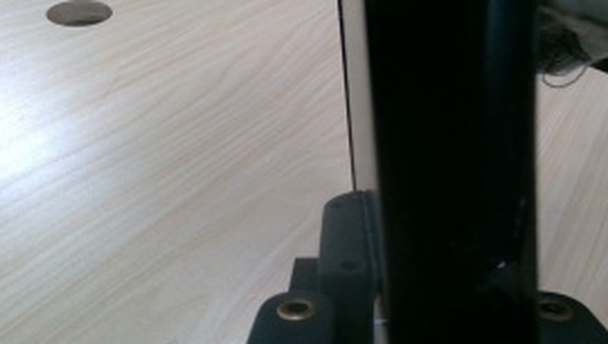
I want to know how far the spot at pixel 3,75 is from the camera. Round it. about 14 inches
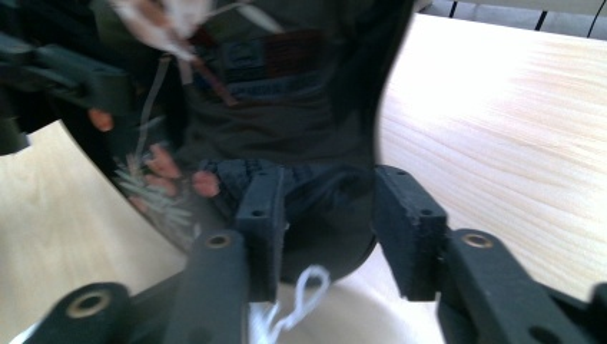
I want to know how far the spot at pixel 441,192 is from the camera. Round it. about 9 inches
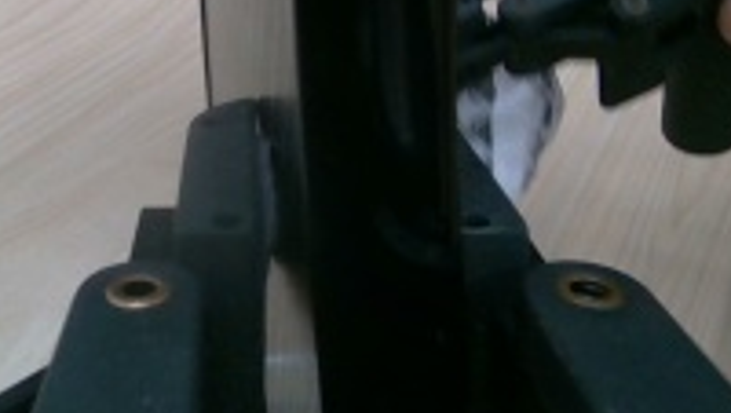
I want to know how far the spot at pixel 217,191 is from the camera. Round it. about 3 inches
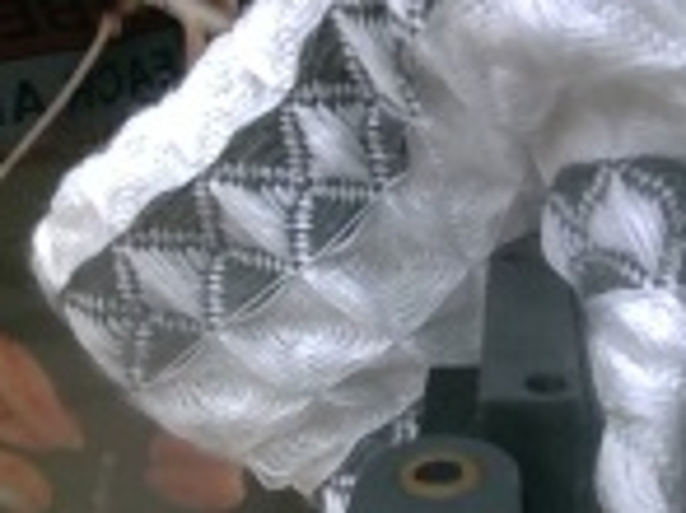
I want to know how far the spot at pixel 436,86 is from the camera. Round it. about 3 inches
